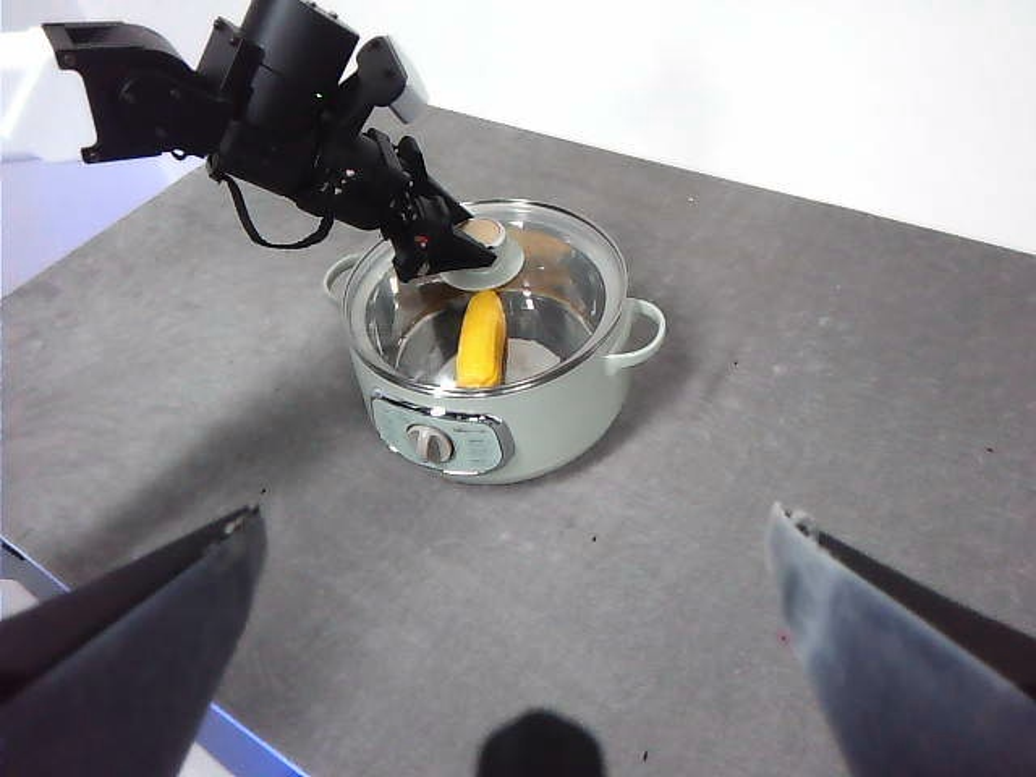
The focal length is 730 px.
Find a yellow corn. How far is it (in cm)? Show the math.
Position in the image: (483, 331)
Edge pixels: (460, 337), (505, 341)
Span in pixels = √((505 - 460)² + (341 - 337)²) = 45 px
Actual span ≈ 4.1 cm
Depth = focal length · actual span / span in pixels = 730 · 4.1 / 45 = 66.5 cm
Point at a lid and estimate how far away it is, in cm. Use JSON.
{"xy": [562, 300], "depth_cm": 67.2}
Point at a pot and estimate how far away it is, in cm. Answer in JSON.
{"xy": [509, 433], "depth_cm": 55.2}
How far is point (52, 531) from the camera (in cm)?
64.3
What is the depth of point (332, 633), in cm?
56.4
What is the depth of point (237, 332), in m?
0.790
